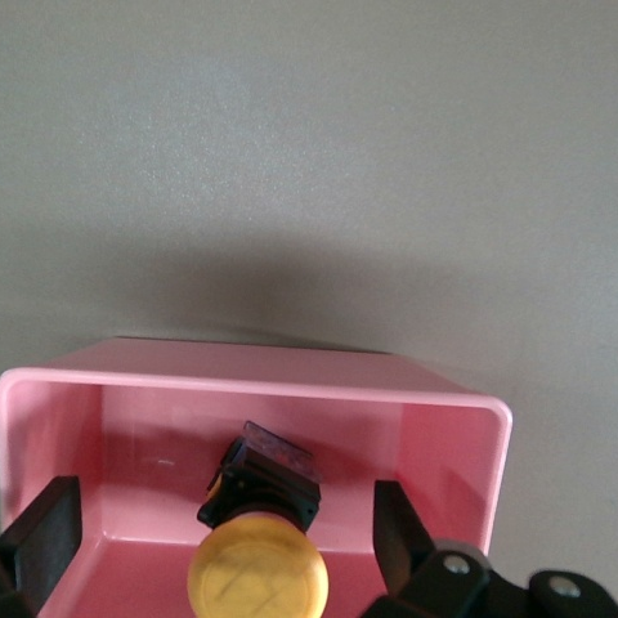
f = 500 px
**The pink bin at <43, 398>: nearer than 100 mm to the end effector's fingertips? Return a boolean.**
true

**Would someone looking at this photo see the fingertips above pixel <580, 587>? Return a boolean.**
True.

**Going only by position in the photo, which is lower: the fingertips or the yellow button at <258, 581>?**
The yellow button at <258, 581> is lower in the photo.

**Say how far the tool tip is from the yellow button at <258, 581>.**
I'd put it at 3.4 cm.

